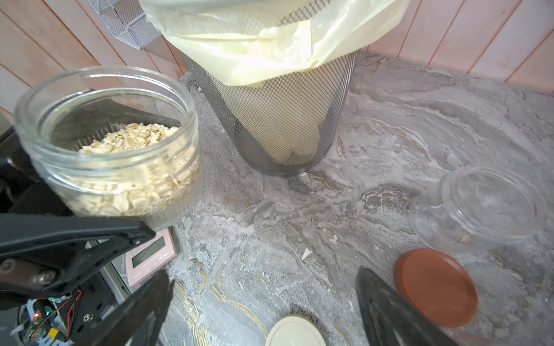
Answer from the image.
wrist-cam fingertip alignment to the terracotta lid at x=433, y=282 ... Right by 21.7 cm / down by 14.5 cm.
the terracotta lid at x=433, y=282 along-axis offset from the fingertips ... 10.2 cm.
